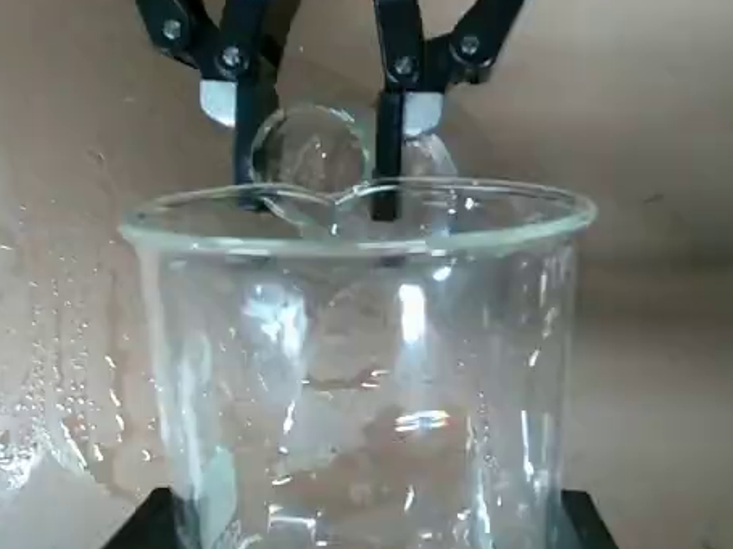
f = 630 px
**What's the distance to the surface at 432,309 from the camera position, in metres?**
0.234 m.

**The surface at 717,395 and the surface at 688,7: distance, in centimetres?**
20.9 cm.

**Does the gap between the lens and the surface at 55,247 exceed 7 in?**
Yes.

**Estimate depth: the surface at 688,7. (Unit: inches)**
12.4 in.

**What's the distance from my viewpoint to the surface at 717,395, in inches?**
13.1 in.

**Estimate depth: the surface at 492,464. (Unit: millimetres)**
260 mm.

